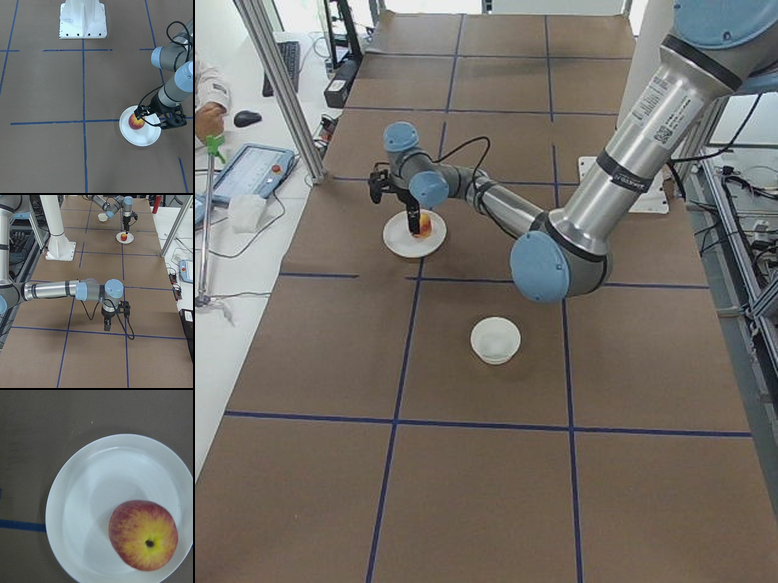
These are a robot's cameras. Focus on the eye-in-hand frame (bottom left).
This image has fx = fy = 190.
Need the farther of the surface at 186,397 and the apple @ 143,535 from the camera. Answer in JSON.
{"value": "surface at 186,397"}
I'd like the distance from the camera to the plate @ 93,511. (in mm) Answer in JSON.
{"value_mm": 231}
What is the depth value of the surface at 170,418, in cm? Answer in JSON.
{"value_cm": 24.8}
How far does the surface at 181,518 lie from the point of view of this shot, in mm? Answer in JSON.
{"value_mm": 249}
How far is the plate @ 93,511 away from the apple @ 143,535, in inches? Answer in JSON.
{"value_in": 2.5}
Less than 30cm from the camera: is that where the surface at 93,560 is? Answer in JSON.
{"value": true}
